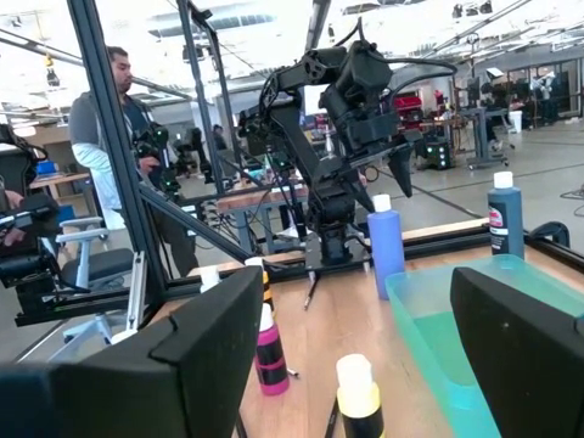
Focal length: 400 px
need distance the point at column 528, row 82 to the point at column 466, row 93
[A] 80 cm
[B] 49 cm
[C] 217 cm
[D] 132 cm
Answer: A
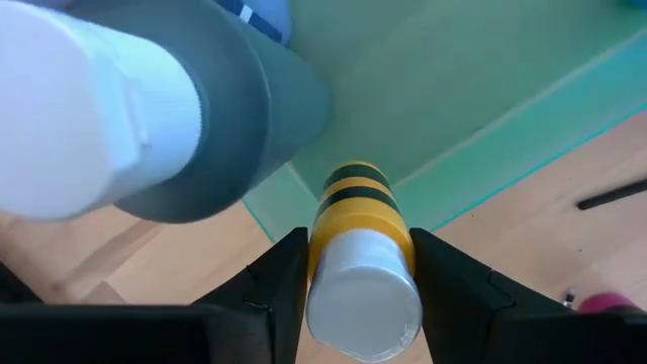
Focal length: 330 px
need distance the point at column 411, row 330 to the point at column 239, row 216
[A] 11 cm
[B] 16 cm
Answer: B
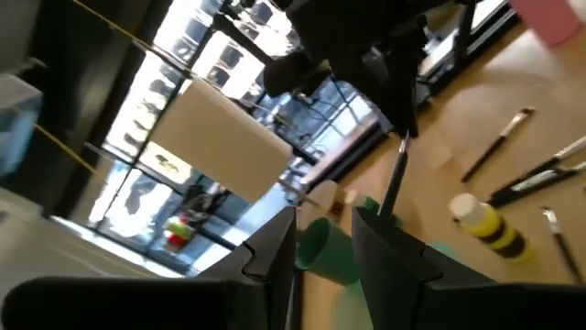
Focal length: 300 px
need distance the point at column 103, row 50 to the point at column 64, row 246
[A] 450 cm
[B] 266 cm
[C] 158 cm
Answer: B
